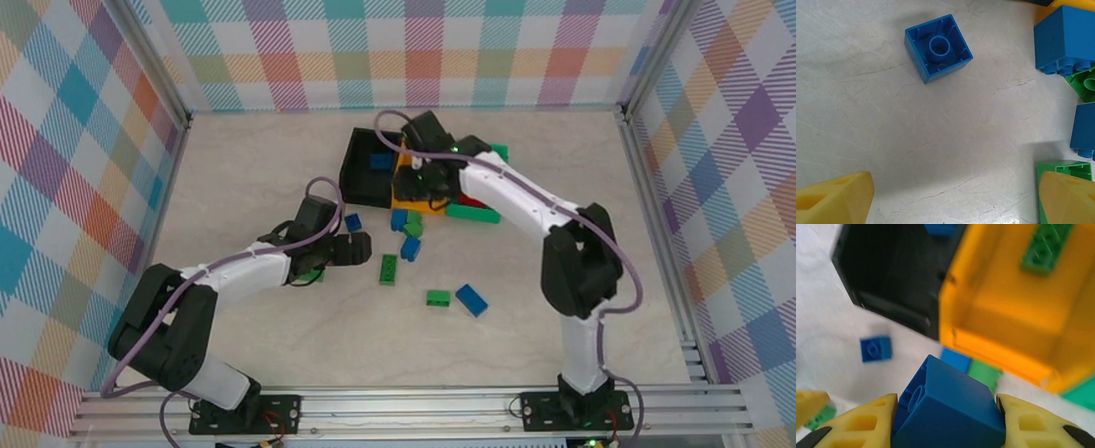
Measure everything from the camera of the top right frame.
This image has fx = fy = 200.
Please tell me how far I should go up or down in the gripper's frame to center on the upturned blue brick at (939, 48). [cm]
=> Up by 5.1 cm
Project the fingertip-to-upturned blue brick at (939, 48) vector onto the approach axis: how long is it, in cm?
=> Approximately 6.4 cm
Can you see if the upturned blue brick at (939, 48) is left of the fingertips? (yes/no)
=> Yes
